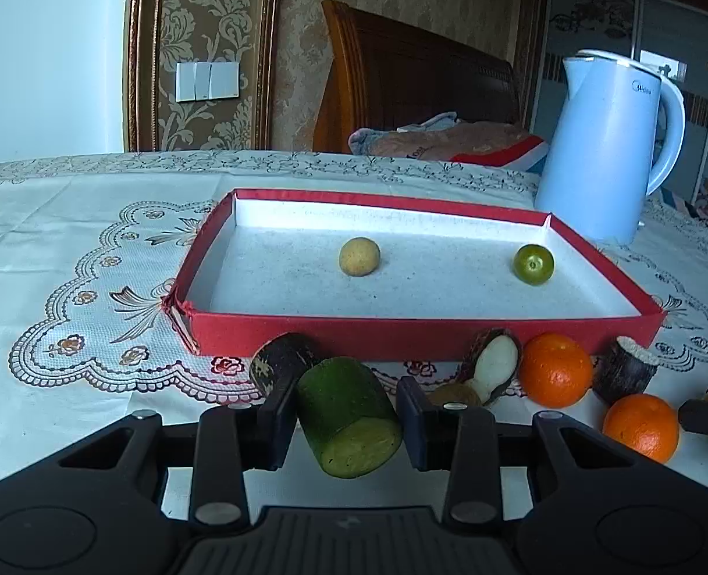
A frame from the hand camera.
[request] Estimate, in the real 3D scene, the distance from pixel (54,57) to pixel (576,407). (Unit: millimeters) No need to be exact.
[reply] Between pixel (54,57) and pixel (576,407), the distance is 978 millimeters.
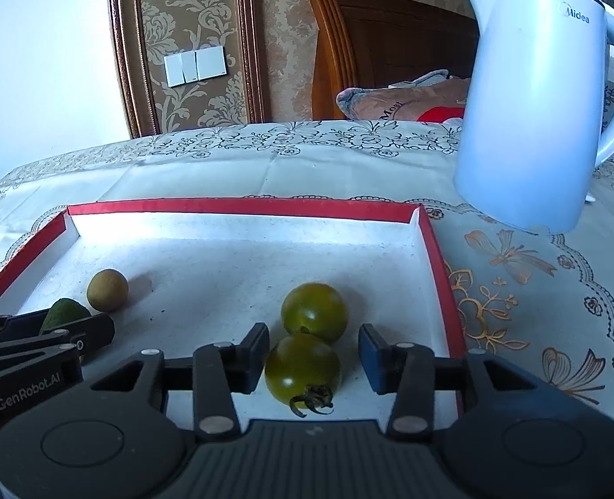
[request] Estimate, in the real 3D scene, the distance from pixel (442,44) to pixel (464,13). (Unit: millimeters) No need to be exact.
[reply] Between pixel (442,44) and pixel (464,13), the distance is 554 millimeters.
